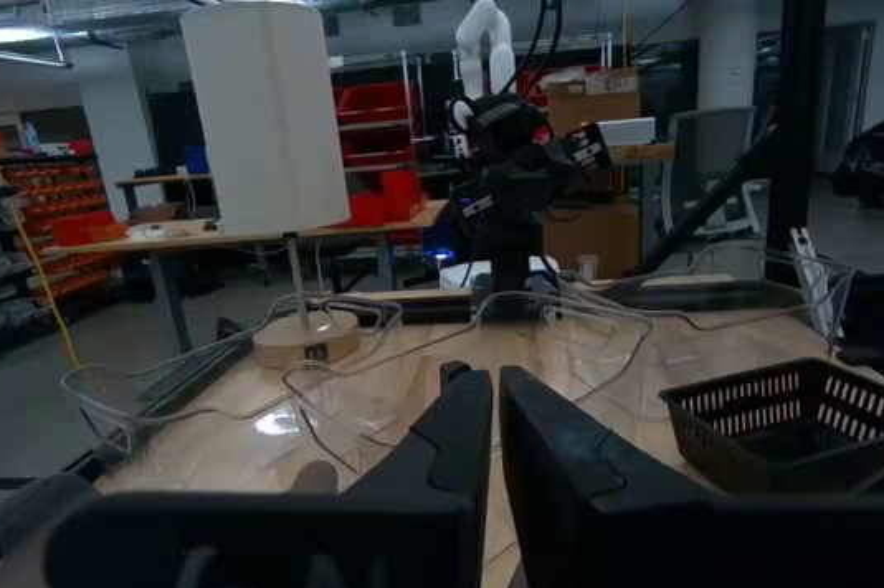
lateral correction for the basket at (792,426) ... right
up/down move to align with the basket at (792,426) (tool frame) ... 19.8 centimetres down
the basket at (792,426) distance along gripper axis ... 29.2 centimetres
